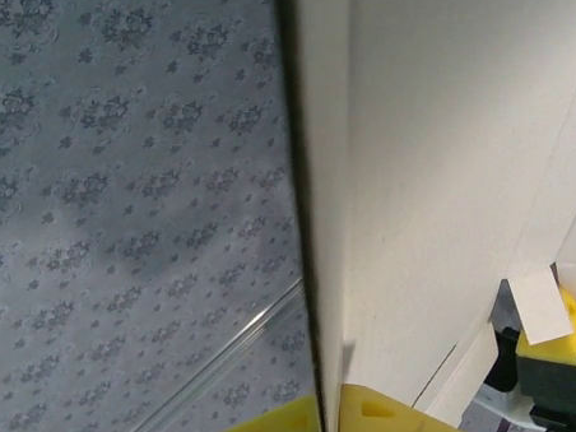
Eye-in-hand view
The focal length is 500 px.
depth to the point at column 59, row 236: 56 cm
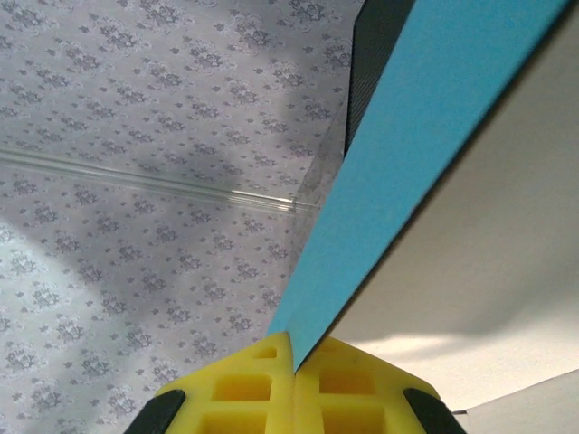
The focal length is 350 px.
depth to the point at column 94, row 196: 82 cm
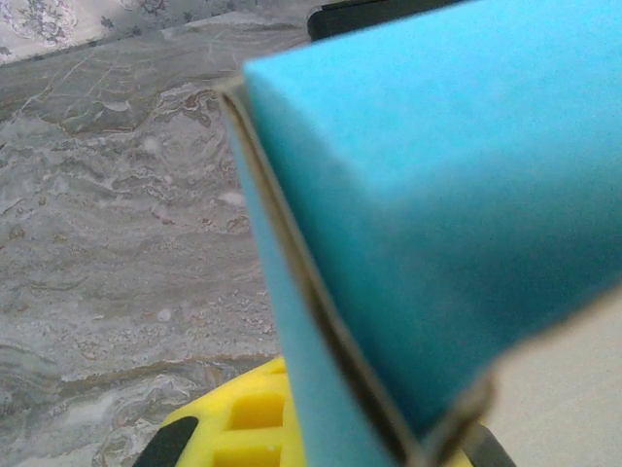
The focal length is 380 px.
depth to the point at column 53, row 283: 32 cm
